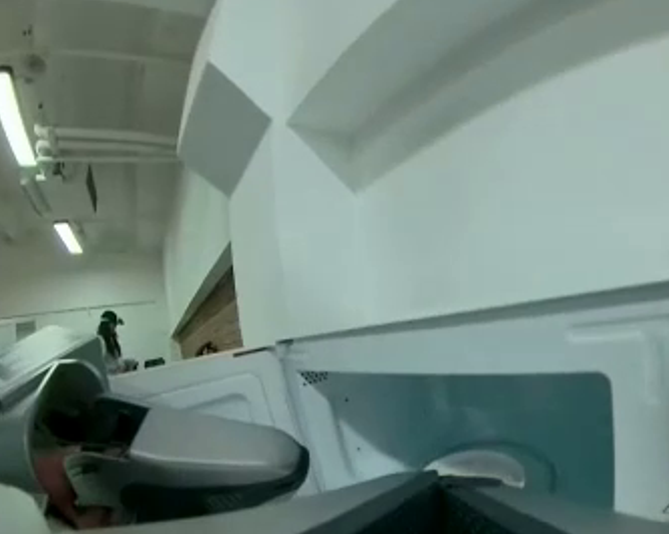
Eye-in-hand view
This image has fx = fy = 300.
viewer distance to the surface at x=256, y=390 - 11.3 in
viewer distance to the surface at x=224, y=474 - 3.5 in
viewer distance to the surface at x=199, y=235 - 70.7 in
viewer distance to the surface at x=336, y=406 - 12.5 in
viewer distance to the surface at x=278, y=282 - 24.3 in
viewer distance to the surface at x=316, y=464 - 11.2 in
